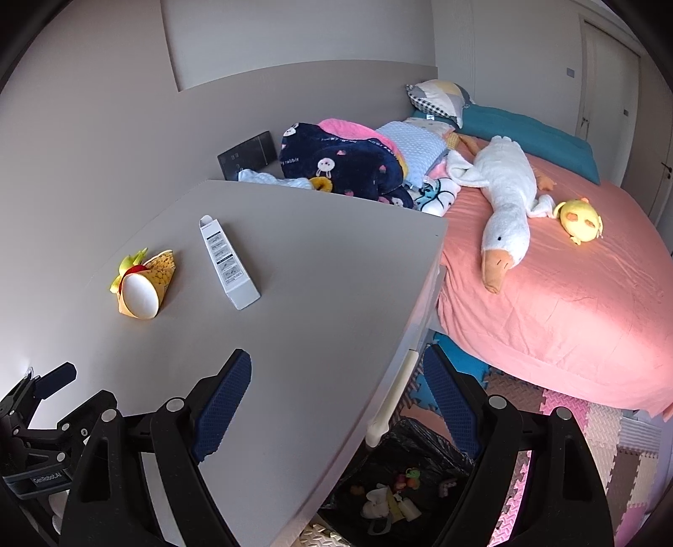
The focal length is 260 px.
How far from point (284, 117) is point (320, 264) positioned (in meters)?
0.57

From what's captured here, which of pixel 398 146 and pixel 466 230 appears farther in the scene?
pixel 398 146

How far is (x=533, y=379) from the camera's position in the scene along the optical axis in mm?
715

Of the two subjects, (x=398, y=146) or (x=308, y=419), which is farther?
(x=398, y=146)

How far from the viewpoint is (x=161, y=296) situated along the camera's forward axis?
239 mm

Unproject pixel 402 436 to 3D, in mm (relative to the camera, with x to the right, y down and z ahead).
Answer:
(174, 409, 585)

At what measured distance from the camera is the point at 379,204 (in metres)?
0.32

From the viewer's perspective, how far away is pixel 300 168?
554 millimetres

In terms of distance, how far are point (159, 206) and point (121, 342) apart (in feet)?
1.04

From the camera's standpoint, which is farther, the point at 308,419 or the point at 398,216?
the point at 398,216

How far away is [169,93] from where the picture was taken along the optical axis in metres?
0.31

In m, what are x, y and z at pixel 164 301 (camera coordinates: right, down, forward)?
(-0.200, 0.020, 0.250)

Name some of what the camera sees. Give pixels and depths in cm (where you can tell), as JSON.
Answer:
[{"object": "black bin bag", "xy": [404, 483], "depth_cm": 60.1}, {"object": "pink bed", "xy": [568, 303]}]

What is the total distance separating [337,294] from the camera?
0.757 ft

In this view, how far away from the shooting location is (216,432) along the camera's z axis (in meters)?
0.07

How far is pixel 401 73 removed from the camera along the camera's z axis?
3.668 ft

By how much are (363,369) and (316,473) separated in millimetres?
83

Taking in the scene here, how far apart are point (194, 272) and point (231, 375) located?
23.0 cm
